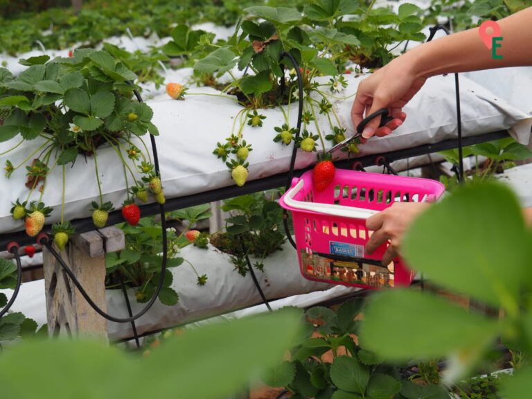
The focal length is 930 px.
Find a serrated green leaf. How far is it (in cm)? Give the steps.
Pixel: (422, 326)
Edges: (362, 323), (499, 332)
Size in the image = sqrt((499 - 362)^2 + (332 - 323)^2) = 137 px
Actual size: about 7.8 cm
Depth = focal length * actual size / size in the image = 930 * 7.8 / 137 = 52.9 cm
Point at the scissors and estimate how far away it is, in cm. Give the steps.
Pixel: (362, 126)
Edges: (327, 152), (387, 111)
Size in the image = sqrt((387 - 327)^2 + (152 - 111)^2) = 73 px
Actual size: about 9.5 cm
Depth = focal length * actual size / size in the image = 930 * 9.5 / 73 = 121.0 cm
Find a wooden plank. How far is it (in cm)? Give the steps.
Pixel: (89, 277)
Edges: (66, 334), (93, 231)
Size in the image = sqrt((93 - 66)^2 + (334 - 231)^2) = 106 px
Actual size: about 13.8 cm
Depth = focal length * actual size / size in the image = 930 * 13.8 / 106 = 121.1 cm
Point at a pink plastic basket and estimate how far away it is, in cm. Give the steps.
Pixel: (347, 226)
Edges: (298, 253), (434, 180)
Size in the image = sqrt((434 - 298)^2 + (253 - 180)^2) = 154 px
Actual size: about 19.6 cm
Depth = focal length * actual size / size in the image = 930 * 19.6 / 154 = 118.4 cm
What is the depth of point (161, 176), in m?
1.159
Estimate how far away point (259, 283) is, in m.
1.445
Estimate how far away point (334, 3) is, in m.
1.335
